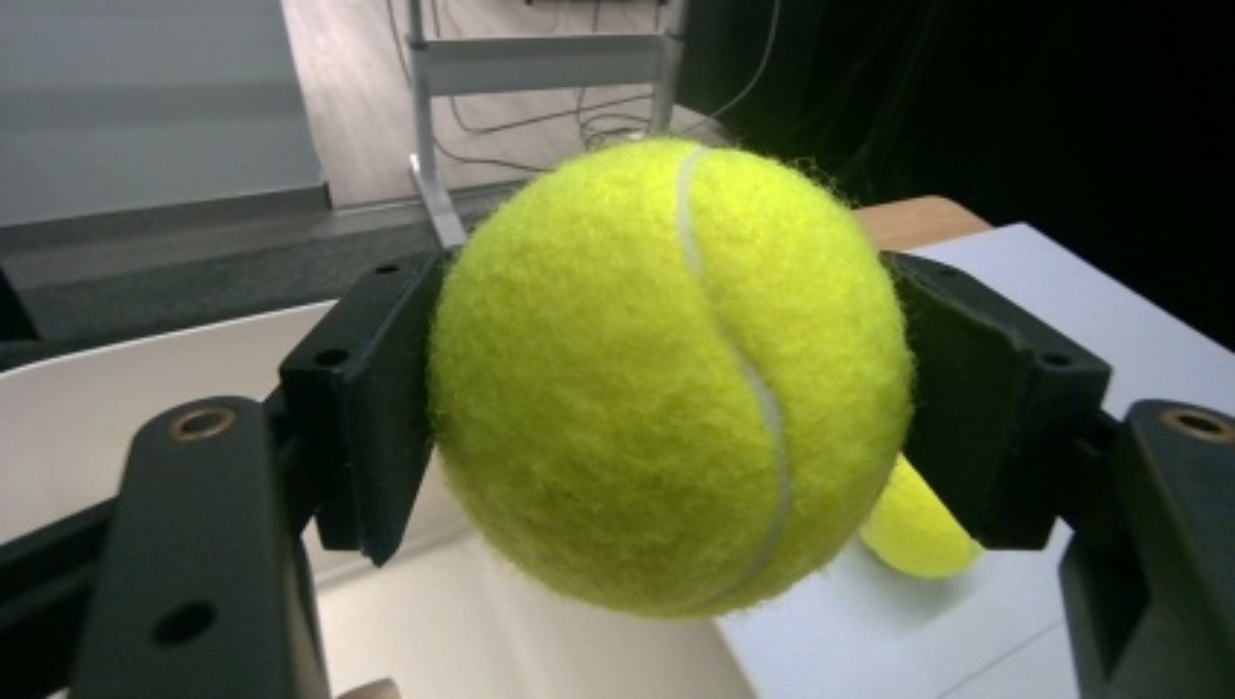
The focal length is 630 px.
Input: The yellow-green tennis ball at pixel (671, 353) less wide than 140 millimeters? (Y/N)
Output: Y
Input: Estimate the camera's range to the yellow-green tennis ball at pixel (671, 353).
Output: 7.4 centimeters
